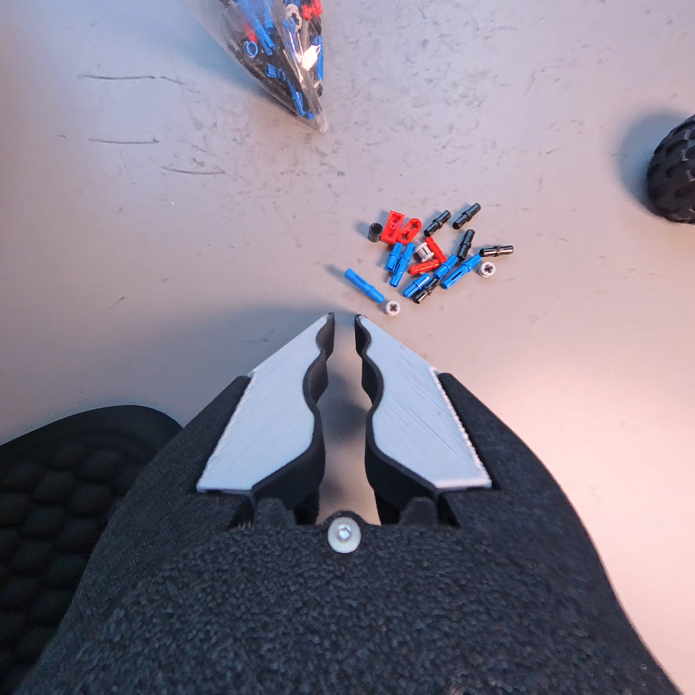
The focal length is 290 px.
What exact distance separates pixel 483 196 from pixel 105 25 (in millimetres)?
232

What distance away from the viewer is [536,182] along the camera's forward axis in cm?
15.9

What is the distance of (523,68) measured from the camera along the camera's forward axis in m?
0.162

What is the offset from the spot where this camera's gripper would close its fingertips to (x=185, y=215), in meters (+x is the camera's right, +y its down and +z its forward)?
(-0.088, -0.057, 0.006)

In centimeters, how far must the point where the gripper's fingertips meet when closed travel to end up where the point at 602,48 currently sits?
20.9

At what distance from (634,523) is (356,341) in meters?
0.170

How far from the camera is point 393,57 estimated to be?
16.3 cm

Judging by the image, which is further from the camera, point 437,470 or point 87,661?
point 437,470

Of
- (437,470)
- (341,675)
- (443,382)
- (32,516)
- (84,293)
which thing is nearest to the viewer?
(341,675)

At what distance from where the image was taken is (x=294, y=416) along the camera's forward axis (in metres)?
0.080

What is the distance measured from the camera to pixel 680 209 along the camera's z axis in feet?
0.478

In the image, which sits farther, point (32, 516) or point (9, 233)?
point (9, 233)

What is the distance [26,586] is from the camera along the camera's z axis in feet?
0.418

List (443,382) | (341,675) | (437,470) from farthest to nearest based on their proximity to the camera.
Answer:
(443,382)
(437,470)
(341,675)

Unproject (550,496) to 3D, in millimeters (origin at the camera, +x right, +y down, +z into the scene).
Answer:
(43, 32, 62)

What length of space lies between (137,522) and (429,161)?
191mm

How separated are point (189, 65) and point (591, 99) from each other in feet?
0.735

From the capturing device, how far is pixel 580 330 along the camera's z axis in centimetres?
15.5

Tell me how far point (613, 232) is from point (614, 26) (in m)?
0.118

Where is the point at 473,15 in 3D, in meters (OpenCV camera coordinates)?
(0.071, -0.187, 0.164)

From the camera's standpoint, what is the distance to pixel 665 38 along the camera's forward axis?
0.534 feet

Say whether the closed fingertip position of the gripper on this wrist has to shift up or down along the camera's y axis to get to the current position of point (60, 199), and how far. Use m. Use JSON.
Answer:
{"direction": "up", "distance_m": 0.066}

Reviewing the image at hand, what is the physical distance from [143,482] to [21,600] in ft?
0.464

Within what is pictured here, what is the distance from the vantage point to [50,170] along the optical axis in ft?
0.522

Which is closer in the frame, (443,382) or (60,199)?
(443,382)

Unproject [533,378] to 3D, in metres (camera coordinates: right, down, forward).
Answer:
(0.098, 0.016, 0.153)

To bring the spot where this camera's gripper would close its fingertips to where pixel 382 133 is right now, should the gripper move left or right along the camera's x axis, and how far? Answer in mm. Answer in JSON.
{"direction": "right", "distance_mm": 19}
